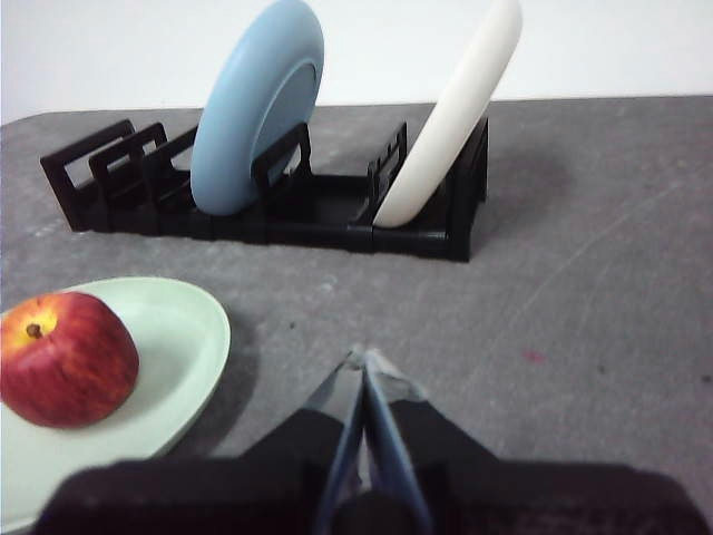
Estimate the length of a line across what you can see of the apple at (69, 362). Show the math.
True size ≈ 7.3 cm
Opposite edges: (69, 292), (69, 427)
Size in the image = 427 - 292 = 135 px
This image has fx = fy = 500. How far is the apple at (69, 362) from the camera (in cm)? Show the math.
Depth = focal length × true size / size in the image = 500 × 7.3 / 135 = 27.0 cm
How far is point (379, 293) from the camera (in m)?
0.373
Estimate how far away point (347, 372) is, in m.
0.113
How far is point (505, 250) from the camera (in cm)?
40.3
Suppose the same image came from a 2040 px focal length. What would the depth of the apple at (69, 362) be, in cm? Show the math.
Depth = focal length × true size / size in the image = 2040 × 7.3 / 135 = 110.3 cm
